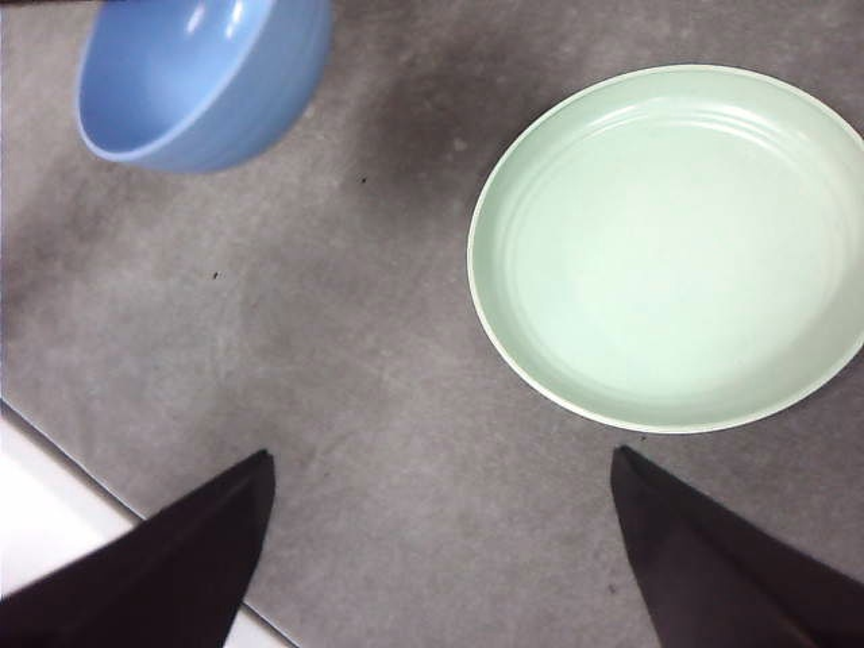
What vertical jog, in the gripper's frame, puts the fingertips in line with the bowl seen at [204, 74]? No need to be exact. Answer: up: 8 centimeters
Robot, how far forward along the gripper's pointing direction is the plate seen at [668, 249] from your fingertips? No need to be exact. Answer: 21 centimeters
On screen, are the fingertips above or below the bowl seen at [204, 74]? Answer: below
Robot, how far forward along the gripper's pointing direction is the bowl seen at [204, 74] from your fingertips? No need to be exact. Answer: 23 centimeters
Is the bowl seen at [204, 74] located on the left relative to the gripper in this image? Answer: yes
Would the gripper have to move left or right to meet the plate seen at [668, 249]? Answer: right
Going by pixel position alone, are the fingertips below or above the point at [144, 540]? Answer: above
